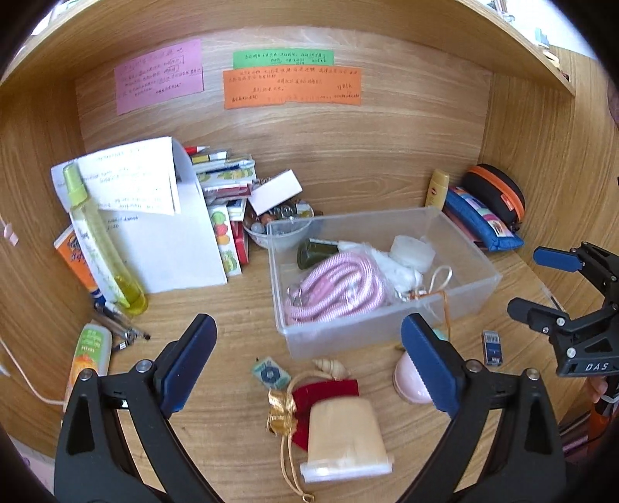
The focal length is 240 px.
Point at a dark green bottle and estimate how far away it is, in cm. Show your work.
Pixel: (315, 252)
Edges: (296, 260), (331, 240)
Span in pixels = √((331 - 296)² + (260 - 240)²) = 40 px
Real span ≈ 5.2 cm
Distance = focal length · real span / span in pixels = 240 · 5.2 / 40 = 31.2 cm
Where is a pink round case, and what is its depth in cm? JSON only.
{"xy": [409, 381], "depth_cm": 17.7}
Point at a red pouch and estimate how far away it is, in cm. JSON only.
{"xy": [321, 395], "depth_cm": 18.2}
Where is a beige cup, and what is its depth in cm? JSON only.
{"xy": [344, 437], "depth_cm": 12.4}
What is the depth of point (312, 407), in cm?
16.0
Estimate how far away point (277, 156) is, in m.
0.353
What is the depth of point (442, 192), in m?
0.400
